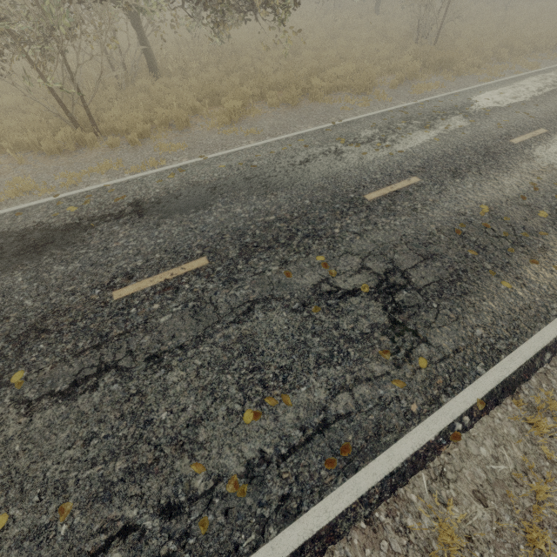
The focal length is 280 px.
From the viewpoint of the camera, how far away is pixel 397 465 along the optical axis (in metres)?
2.94

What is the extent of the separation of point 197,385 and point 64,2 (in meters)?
9.96

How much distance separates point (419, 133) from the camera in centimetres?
776

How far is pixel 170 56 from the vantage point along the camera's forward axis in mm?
12984

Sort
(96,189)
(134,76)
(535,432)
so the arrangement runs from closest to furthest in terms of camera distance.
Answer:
(535,432)
(96,189)
(134,76)

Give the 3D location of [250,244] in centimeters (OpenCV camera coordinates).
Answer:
(-50, -59, 490)

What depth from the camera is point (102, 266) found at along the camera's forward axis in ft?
15.1

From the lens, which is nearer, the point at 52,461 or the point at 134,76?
the point at 52,461

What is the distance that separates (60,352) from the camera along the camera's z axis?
144 inches

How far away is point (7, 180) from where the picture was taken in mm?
6875

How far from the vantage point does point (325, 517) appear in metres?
2.67

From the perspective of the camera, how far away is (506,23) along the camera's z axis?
55.8 ft

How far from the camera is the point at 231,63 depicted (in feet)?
39.3

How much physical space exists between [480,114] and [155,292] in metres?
10.6

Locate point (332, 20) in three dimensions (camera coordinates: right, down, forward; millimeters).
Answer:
(3589, -17301, 18672)

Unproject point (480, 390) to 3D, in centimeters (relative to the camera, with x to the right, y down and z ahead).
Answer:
(248, 137, 342)

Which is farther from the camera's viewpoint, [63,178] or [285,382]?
[63,178]

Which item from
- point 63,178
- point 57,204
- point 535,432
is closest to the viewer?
point 535,432

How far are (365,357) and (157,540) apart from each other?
2841 millimetres

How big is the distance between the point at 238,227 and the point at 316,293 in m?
2.02

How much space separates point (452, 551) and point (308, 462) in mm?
1454

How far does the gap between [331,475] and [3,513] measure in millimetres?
3152

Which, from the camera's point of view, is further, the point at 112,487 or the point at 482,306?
the point at 482,306
